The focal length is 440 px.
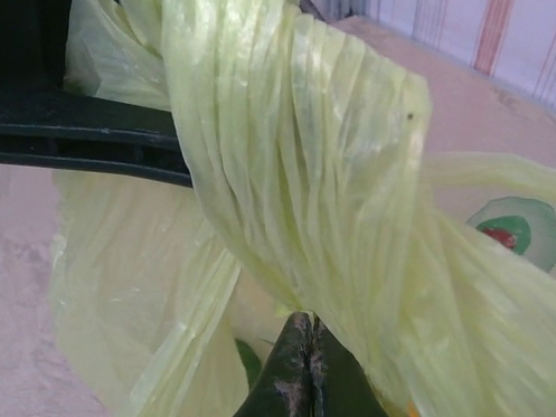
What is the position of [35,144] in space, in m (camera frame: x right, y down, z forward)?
(-0.042, -0.011, 0.078)

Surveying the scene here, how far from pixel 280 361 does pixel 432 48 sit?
70.3 cm

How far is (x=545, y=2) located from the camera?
1.610ft

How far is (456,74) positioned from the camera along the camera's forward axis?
57.8 centimetres

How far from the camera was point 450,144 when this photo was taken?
1.563 feet

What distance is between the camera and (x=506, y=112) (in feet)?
1.666

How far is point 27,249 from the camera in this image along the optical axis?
16.79 inches

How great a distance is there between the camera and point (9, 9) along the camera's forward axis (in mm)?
74

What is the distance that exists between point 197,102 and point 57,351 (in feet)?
1.106

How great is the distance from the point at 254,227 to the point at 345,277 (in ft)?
0.069

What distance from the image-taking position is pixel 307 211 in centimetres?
8.6

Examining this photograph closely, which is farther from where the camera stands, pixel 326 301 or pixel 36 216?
pixel 36 216

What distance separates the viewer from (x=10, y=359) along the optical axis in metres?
0.350

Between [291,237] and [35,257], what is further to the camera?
[35,257]

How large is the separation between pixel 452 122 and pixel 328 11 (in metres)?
0.394

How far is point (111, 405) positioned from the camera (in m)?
0.317

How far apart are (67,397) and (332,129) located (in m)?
0.326

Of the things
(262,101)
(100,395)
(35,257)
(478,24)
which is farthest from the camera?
(478,24)

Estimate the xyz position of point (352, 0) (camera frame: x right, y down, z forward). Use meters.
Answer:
(0.135, -0.375, 0.768)

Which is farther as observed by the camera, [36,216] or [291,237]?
[36,216]

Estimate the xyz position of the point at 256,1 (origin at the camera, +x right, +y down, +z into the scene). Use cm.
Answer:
(-0.4, -3.8, 7.8)

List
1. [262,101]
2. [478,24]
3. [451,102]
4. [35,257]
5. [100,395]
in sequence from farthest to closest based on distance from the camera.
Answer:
[478,24], [451,102], [35,257], [100,395], [262,101]

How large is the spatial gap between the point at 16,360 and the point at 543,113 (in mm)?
583
